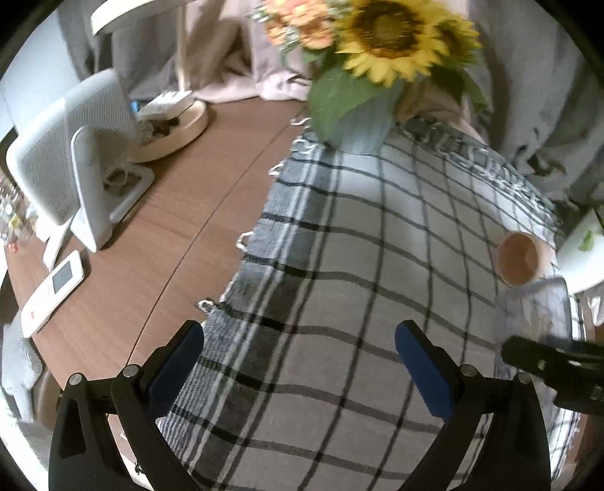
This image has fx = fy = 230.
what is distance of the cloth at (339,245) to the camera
Roughly 23.0 centimeters
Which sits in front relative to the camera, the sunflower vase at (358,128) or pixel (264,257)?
Pixel (264,257)
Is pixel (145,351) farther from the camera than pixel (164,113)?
No
